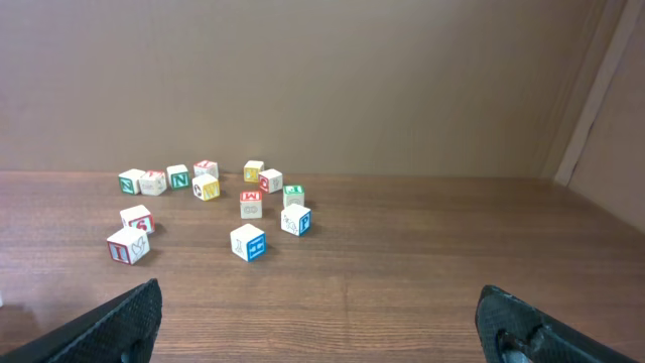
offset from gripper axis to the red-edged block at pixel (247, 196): 0.109 metres to the left, then 0.150 metres down
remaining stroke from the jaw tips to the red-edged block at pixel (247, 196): 0.358 metres
